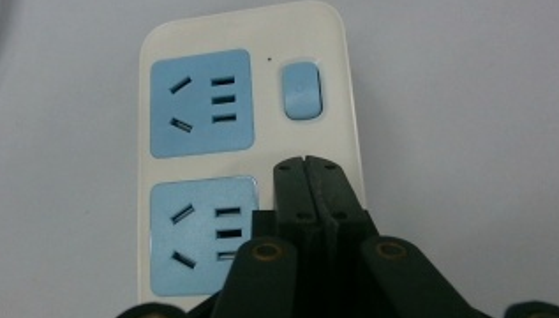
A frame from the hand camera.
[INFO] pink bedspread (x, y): not in view
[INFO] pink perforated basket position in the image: pink perforated basket not visible
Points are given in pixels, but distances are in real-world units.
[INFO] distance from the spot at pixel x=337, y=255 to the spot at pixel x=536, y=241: 0.093 meters
